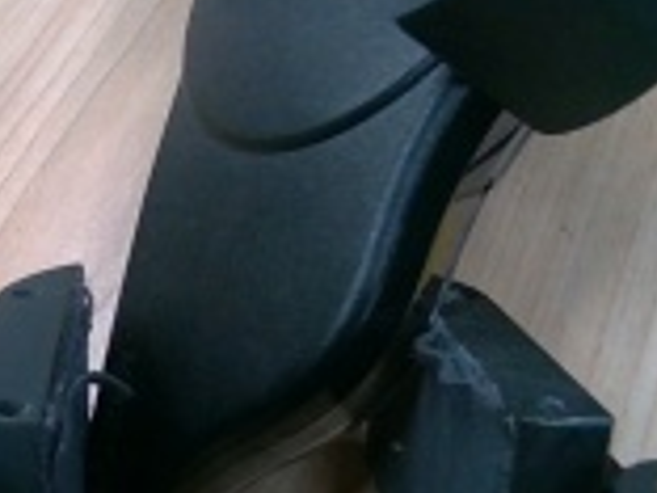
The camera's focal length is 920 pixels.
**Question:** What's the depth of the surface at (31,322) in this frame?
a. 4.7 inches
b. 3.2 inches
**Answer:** b

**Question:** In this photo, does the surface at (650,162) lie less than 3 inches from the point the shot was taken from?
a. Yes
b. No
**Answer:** b

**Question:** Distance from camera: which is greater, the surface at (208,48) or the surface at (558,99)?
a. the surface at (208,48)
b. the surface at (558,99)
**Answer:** a

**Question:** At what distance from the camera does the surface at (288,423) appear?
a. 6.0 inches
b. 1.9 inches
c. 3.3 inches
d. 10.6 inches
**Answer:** c

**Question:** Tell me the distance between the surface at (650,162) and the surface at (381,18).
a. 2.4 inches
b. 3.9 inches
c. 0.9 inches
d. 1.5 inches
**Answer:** a

